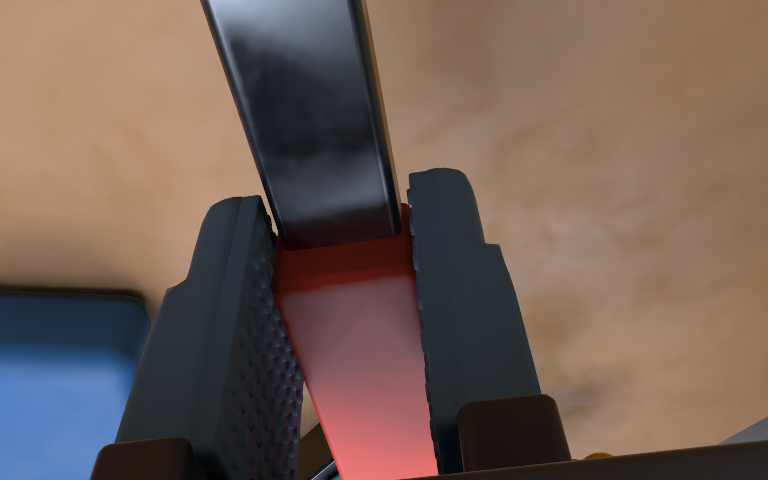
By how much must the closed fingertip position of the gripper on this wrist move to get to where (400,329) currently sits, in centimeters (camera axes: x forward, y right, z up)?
(-1.0, 0.9, -1.2)

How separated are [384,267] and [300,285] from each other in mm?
15

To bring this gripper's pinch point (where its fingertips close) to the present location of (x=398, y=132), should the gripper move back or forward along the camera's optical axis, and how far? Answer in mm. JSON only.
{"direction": "forward", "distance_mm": 146}

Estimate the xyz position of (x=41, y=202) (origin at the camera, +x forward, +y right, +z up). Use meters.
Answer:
(0.294, -0.151, 0.016)

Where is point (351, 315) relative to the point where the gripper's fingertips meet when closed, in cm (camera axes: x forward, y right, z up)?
(-1.3, 0.0, -1.0)

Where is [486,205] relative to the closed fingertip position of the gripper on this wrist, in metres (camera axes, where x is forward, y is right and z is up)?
(0.172, 0.053, 0.019)

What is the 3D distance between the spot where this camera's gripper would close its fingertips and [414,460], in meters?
0.051

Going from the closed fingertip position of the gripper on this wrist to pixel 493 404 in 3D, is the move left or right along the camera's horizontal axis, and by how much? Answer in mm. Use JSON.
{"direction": "right", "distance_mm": 19}

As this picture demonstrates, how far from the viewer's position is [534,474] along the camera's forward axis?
64 mm

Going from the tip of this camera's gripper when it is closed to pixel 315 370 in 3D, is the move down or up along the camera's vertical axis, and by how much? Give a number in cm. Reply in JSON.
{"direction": "down", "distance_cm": 2.1}

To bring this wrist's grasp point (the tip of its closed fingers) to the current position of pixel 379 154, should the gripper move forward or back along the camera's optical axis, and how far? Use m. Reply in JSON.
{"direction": "back", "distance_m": 0.024}

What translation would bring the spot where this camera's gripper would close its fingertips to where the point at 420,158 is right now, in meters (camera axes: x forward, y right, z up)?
(0.154, 0.022, 0.039)

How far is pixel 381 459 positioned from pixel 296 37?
96 mm

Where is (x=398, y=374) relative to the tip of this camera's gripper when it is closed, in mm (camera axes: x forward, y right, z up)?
(-1, 9, -22)

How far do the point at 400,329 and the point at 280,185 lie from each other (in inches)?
1.34

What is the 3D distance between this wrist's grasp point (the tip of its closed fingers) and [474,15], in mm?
149

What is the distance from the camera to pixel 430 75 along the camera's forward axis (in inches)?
10.26

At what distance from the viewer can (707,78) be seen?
0.265m

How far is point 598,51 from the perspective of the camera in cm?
25.6

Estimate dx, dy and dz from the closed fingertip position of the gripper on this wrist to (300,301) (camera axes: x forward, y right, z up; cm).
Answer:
(-1.5, -0.8, -0.7)
